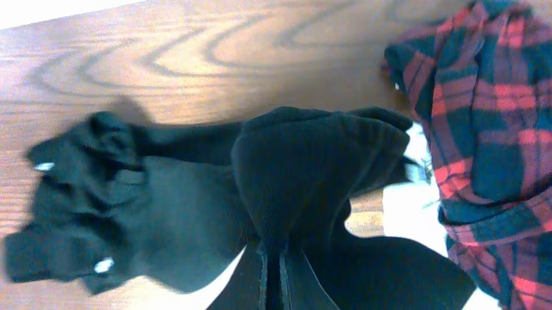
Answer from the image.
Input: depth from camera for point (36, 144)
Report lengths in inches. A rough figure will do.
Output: 16 in
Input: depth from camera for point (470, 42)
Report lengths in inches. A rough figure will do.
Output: 10 in
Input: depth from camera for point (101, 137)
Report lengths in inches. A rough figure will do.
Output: 14 in
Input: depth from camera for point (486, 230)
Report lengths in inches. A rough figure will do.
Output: 9 in
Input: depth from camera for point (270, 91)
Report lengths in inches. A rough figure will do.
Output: 14 in
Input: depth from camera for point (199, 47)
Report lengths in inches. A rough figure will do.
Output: 15 in
